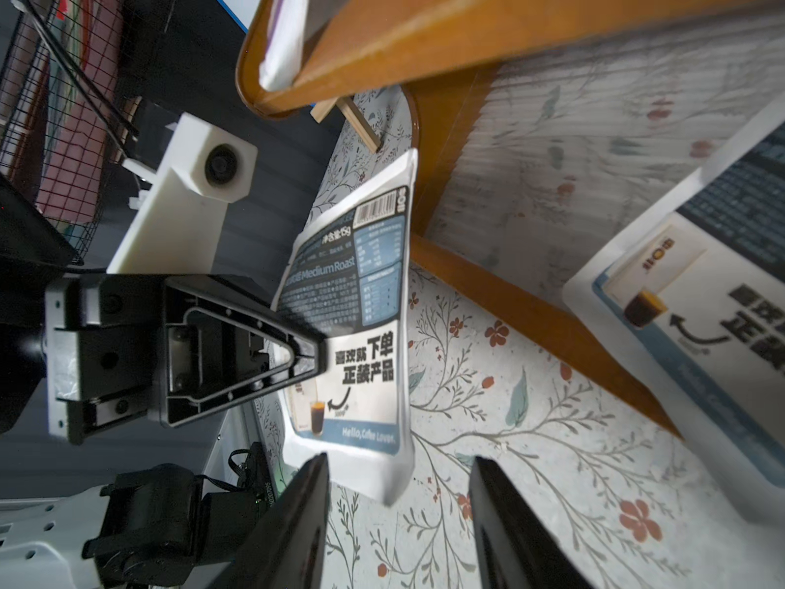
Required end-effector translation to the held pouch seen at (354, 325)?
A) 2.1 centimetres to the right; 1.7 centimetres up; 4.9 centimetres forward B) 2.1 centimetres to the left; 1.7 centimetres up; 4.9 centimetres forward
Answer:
B
